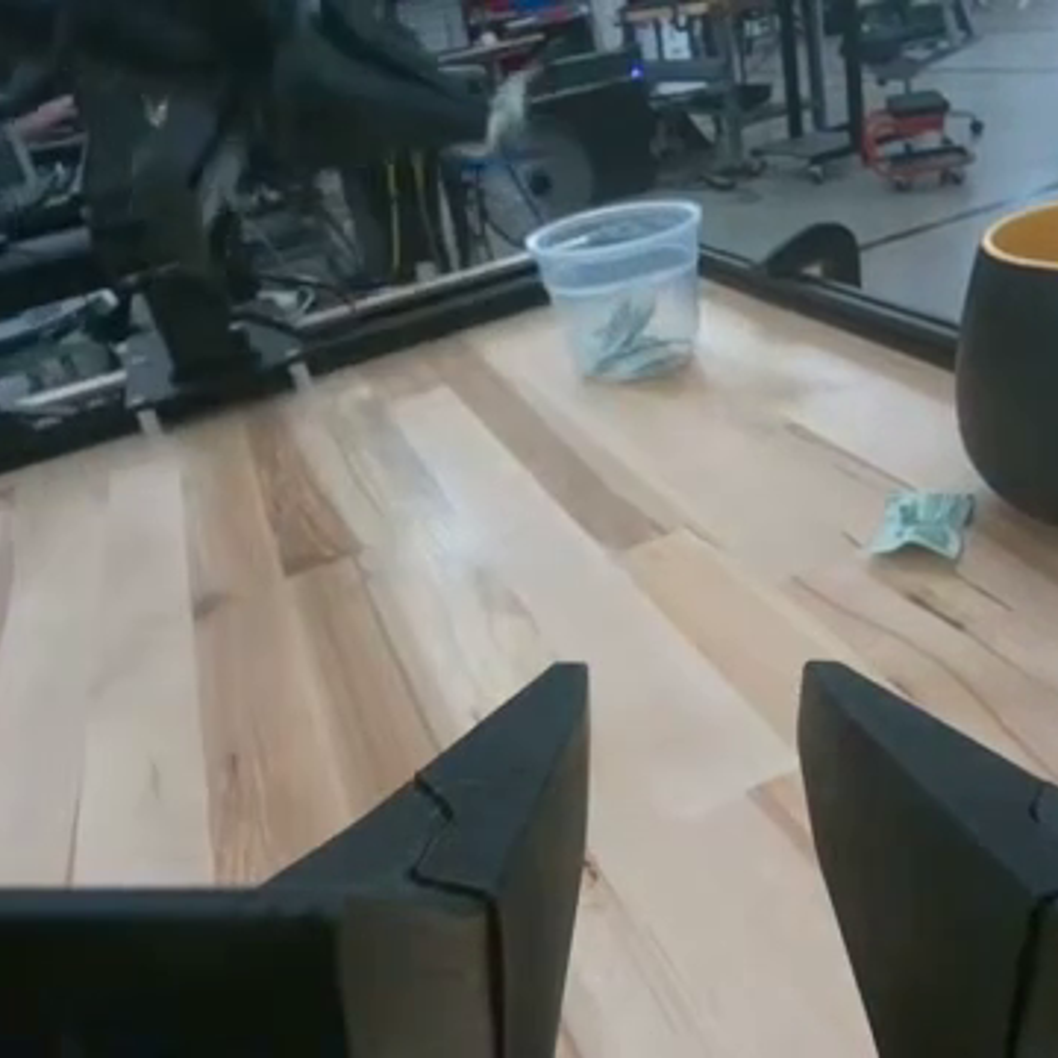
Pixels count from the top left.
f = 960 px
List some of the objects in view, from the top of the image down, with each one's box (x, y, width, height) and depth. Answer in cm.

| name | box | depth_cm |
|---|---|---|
| clear plastic container | [526, 200, 173, 182] | 55.5 |
| crumpled green paper | [582, 294, 109, 88] | 58.0 |
| crumpled green paper | [870, 491, 106, 70] | 38.3 |

